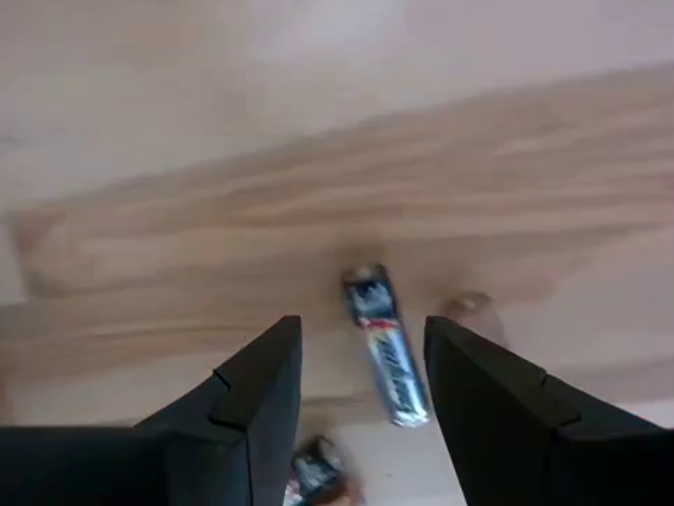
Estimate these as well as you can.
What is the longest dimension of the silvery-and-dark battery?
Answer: about 5.2 centimeters
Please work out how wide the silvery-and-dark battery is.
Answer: about 1.1 centimeters
